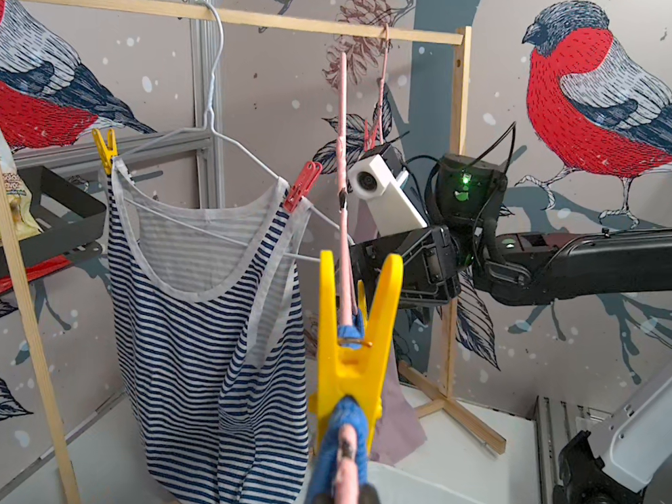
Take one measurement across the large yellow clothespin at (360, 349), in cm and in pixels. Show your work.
True span ~ 1.8 cm
Edges: (317, 346), (390, 352)
Apparent span = sqrt((390 - 317)**2 + (352 - 346)**2) = 73 px
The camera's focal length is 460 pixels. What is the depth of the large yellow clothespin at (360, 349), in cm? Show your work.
Depth = focal length * true span / apparent span = 460 * 1.8 / 73 = 11.3 cm
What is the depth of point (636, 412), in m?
0.51
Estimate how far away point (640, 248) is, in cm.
43.6
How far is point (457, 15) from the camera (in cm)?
74.6
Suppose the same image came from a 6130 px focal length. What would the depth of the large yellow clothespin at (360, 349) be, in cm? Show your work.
Depth = focal length * true span / apparent span = 6130 * 1.8 / 73 = 151.2 cm
